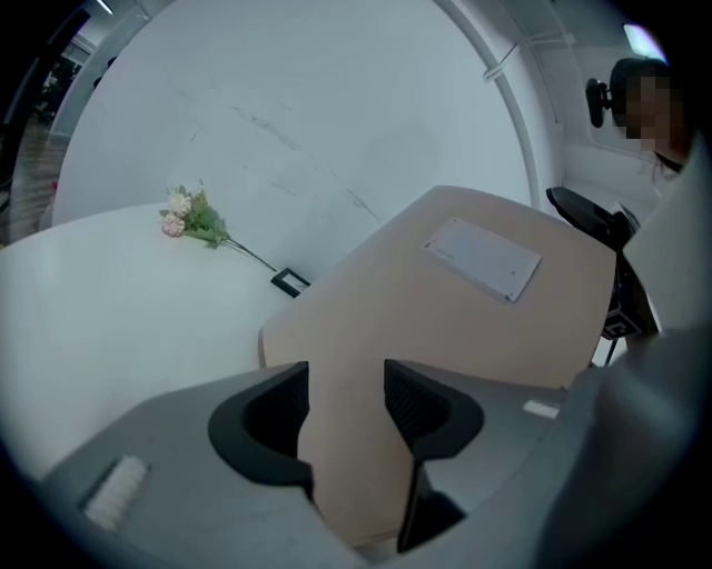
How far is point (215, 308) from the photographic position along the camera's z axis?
0.187 metres

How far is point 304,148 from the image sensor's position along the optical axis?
34.2 centimetres

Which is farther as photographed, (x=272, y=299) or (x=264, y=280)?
(x=264, y=280)

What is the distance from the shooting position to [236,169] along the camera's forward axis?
0.305 meters

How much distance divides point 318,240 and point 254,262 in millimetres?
181

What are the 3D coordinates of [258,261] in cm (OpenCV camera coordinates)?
(-23.9, -5.3, 39.1)

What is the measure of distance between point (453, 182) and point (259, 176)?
65.4 cm

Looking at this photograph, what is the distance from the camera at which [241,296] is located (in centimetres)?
24.9

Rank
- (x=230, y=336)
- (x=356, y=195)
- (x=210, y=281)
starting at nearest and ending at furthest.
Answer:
(x=230, y=336)
(x=210, y=281)
(x=356, y=195)

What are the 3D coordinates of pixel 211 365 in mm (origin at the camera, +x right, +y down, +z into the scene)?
(-139, 82, 127)

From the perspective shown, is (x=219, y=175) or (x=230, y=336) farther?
(x=219, y=175)

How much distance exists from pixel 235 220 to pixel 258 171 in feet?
0.435

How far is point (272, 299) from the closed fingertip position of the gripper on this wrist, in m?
0.257

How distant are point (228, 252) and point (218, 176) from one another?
0.635 feet

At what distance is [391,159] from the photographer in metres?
0.425

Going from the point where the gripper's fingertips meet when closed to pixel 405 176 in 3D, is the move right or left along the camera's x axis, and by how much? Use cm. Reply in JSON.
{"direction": "right", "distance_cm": 15.6}

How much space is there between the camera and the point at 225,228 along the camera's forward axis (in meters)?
0.349

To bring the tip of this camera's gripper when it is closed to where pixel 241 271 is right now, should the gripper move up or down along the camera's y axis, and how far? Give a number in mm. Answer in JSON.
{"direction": "up", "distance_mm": 75}

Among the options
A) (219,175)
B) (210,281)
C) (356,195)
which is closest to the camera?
(210,281)

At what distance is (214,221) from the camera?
277 mm

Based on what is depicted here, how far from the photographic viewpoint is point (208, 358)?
12.9 cm

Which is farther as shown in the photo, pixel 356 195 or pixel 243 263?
pixel 356 195

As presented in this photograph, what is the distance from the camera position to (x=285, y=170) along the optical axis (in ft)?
1.148

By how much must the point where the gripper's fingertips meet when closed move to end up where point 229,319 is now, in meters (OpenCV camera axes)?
(-0.173, -0.004, 0.082)

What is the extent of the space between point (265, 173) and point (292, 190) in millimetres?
78

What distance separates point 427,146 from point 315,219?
0.450m

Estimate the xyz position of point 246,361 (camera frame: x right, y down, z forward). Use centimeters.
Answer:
(-12.2, 9.1, 16.3)
